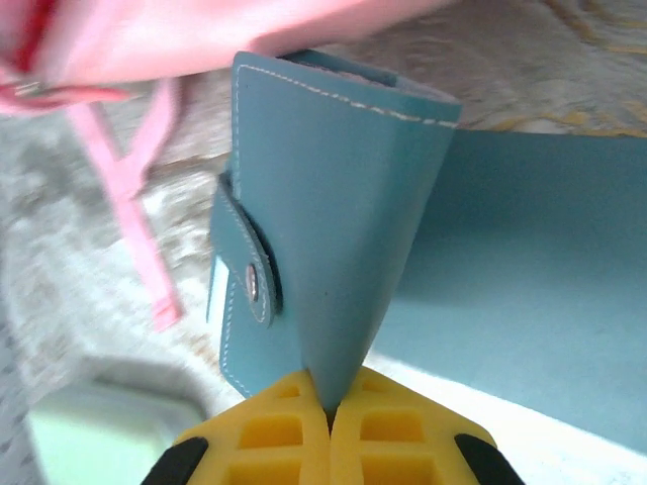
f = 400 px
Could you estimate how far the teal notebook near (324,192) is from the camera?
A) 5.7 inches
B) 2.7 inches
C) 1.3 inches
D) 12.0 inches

B) 2.7 inches

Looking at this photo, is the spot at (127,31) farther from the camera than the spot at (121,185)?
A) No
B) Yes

A) No

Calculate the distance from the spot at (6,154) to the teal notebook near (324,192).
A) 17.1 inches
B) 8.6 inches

A) 17.1 inches

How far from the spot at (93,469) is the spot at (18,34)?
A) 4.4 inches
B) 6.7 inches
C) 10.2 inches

C) 10.2 inches

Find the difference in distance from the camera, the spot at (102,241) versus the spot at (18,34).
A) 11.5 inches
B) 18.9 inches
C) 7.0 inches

C) 7.0 inches

